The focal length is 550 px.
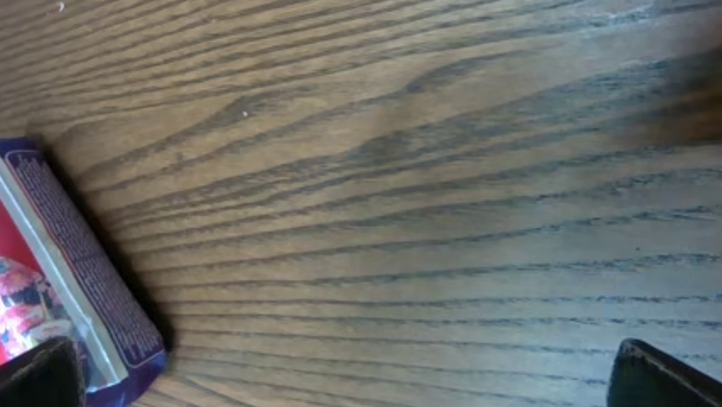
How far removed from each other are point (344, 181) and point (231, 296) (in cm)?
7.7

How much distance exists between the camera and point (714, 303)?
13.2 centimetres

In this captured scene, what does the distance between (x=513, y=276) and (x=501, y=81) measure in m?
0.05

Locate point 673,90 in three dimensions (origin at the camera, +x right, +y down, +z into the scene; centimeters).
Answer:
(6.9, -2.5, 12.1)

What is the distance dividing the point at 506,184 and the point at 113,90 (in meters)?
0.16

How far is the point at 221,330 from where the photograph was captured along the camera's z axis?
0.23 m

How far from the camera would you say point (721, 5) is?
11.2cm

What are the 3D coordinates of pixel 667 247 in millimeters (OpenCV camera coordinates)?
(73, 10, 133)

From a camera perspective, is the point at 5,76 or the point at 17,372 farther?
the point at 5,76

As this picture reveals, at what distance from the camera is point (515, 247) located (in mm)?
152

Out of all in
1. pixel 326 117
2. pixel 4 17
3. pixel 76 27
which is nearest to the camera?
pixel 326 117

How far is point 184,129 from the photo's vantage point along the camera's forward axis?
0.656 ft

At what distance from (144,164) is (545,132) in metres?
0.16

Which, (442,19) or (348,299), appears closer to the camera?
(442,19)

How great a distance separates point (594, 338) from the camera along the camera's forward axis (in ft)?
0.49

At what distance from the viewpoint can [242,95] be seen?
0.595 ft

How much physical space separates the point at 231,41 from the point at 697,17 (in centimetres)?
13.0

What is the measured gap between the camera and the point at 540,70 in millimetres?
133

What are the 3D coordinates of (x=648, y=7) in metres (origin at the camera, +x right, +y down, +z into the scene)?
(0.063, -0.043, 0.118)

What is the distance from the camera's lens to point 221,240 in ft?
0.69

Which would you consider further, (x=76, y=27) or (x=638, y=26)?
(x=76, y=27)

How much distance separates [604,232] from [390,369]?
0.282ft

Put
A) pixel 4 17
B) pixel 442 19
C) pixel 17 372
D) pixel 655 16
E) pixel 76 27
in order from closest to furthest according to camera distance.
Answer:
pixel 17 372
pixel 655 16
pixel 442 19
pixel 76 27
pixel 4 17
